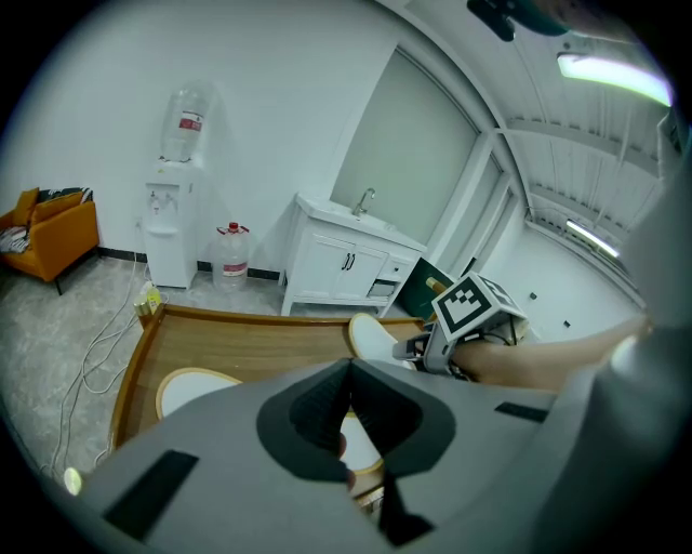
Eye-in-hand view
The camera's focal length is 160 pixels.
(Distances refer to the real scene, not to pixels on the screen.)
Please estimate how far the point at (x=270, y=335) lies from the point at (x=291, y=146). Roughly 125.8 cm.
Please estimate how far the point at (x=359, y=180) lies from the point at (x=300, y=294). Roughly 111.0 cm.
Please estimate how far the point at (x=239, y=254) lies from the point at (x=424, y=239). Roughly 212.4 cm.
